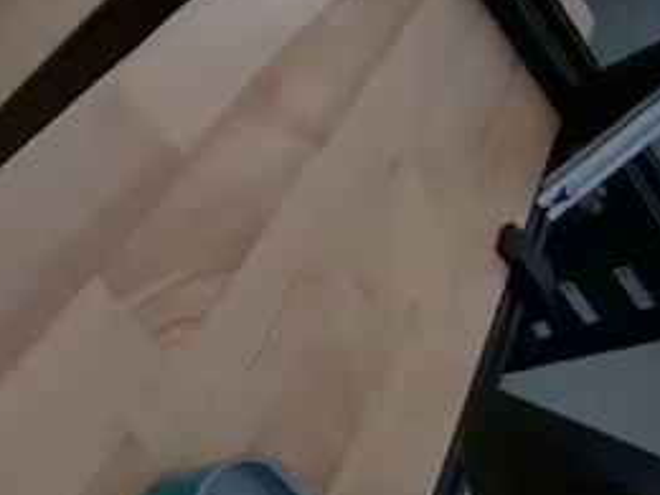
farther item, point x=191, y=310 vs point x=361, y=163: point x=361, y=163
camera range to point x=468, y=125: 57 centimetres
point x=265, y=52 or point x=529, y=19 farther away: point x=529, y=19
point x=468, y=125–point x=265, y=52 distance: 19 centimetres
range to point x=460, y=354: 47 centimetres
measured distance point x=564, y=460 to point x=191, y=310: 25 centimetres
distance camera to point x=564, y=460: 9 centimetres
